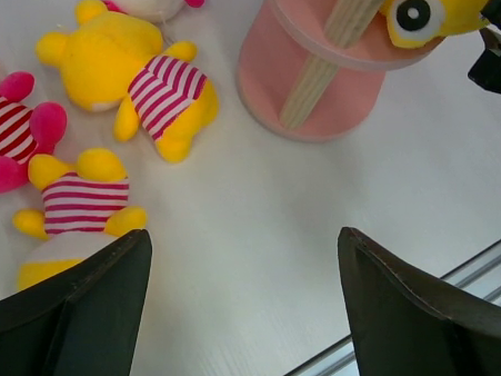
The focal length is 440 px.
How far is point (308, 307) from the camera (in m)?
0.48
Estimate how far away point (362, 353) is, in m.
0.12
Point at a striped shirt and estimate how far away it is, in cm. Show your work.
Position in the image: (169, 83)
Edge pixels: (139, 115), (189, 64)
Apparent span = √((189 − 139)² + (115 − 64)²) = 71 px
Actual span ≈ 7.7 cm
Depth = focal length × actual span / apparent span = 440 × 7.7 / 71 = 47.7 cm
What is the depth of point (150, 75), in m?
0.45
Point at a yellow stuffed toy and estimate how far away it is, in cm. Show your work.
Position in the image: (112, 61)
Edge pixels: (79, 27), (200, 129)
Apparent span = √((200 − 79)² + (129 − 27)²) = 158 px
Actual span ≈ 16.7 cm
Depth = focal length × actual span / apparent span = 440 × 16.7 / 158 = 46.5 cm
